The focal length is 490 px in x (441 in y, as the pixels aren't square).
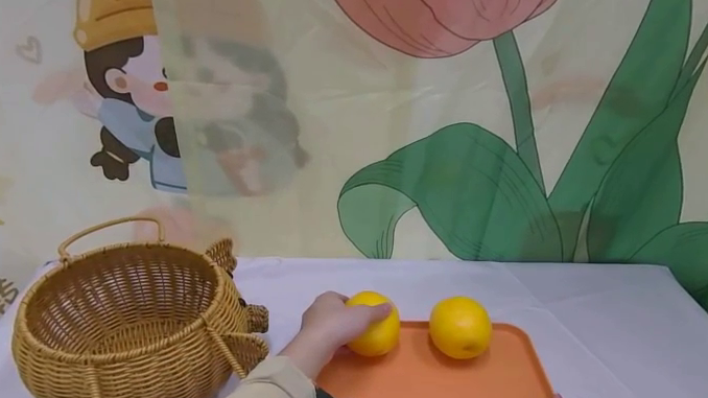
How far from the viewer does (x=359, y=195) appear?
707mm

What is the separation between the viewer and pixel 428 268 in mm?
798

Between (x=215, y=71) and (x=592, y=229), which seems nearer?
(x=215, y=71)

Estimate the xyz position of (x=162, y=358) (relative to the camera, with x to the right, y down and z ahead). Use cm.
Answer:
(-17.8, 16.3, 43.1)

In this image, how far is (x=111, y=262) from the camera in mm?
591

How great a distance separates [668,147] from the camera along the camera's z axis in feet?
2.33

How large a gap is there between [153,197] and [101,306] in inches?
7.14

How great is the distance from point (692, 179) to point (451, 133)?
1.224ft

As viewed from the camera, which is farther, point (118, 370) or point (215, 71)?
point (215, 71)

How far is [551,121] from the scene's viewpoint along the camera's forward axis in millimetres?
678

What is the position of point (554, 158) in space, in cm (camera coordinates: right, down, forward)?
(27.7, -5.9, 70.9)

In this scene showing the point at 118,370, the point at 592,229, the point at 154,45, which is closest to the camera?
the point at 118,370

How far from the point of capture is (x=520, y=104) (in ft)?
2.14

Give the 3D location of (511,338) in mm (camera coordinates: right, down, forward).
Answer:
(210, 206, 638)

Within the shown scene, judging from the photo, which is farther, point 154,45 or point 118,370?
point 154,45

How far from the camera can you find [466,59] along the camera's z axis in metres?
0.61

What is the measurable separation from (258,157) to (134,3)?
22.6cm

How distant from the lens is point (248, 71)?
590mm

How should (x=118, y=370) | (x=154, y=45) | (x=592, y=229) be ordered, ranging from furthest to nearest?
(x=592, y=229)
(x=154, y=45)
(x=118, y=370)

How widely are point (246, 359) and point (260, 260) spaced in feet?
1.03

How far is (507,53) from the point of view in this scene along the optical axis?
61.5cm

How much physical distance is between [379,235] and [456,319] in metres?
0.21

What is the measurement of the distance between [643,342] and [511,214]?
0.26m
